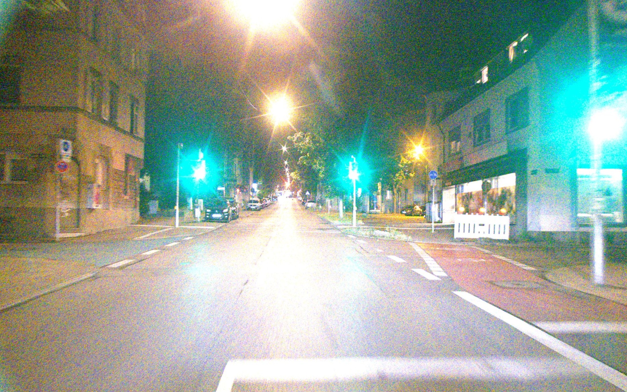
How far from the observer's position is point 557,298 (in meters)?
8.58

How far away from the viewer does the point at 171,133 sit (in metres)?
44.3

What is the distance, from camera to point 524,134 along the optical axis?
24.2 metres

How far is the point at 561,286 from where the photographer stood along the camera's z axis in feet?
32.4

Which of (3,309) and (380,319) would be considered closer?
(380,319)

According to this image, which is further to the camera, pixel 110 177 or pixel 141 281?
pixel 110 177

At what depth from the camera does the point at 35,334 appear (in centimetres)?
640

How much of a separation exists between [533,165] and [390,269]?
1393 centimetres

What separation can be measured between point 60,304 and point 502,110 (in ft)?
77.3

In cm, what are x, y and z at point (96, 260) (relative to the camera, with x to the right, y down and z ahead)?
(-564, 159, 1420)

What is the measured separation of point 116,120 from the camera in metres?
26.9

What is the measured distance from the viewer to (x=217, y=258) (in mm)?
14563

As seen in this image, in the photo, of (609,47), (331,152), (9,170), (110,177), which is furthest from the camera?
(331,152)

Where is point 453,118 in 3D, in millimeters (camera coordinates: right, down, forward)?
(9213, -4882, 35420)

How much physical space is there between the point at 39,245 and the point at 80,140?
514cm

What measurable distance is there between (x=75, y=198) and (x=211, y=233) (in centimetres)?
612

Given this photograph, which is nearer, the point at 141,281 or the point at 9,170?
the point at 141,281

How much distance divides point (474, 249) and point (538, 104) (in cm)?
822

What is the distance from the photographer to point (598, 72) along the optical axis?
9424mm

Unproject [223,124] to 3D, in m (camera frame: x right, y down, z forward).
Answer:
(-10.22, -7.74, 61.46)

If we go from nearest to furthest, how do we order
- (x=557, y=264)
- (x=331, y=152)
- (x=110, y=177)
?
(x=557, y=264)
(x=110, y=177)
(x=331, y=152)

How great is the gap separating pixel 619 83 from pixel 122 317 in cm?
1034

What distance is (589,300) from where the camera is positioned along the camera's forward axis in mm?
8456
